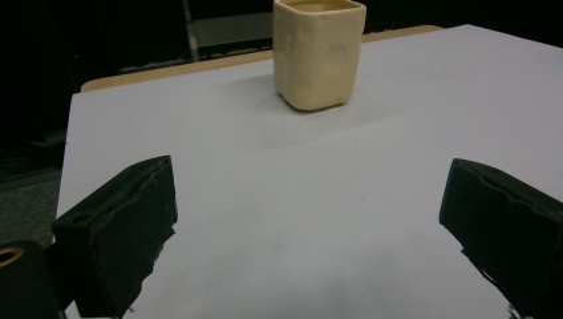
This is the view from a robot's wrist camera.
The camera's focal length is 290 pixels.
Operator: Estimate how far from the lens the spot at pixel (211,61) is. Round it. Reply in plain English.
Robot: The distance between the camera and the spot at pixel (211,61) comes out to 52 cm.
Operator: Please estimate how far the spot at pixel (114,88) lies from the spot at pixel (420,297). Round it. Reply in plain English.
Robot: A string stretched from the spot at pixel (114,88) to the spot at pixel (420,297) would measure 43 cm.
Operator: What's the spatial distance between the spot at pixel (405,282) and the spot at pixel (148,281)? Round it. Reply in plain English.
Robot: The estimated distance from the spot at pixel (148,281) to the spot at pixel (405,282) is 17 cm.
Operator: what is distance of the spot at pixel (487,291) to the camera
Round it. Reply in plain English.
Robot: In camera coordinates, the spot at pixel (487,291) has a depth of 18 cm.
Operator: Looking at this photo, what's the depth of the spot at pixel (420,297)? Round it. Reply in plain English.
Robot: In this image, the depth of the spot at pixel (420,297) is roughly 18 cm.
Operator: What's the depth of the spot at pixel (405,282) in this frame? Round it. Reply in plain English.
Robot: The distance between the lens and the spot at pixel (405,282) is 18 cm.
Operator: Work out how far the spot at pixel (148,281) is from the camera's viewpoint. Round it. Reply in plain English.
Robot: In this image, the depth of the spot at pixel (148,281) is roughly 18 cm.
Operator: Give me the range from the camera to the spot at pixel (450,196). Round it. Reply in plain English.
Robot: The spot at pixel (450,196) is at a depth of 9 cm.
